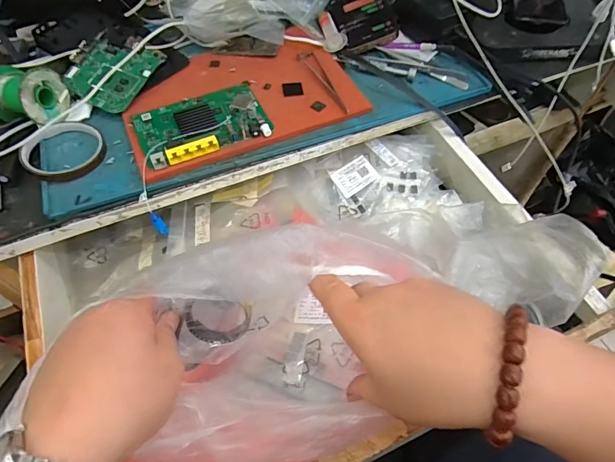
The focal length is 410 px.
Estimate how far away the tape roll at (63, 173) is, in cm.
46.1
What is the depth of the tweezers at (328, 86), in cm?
52.3
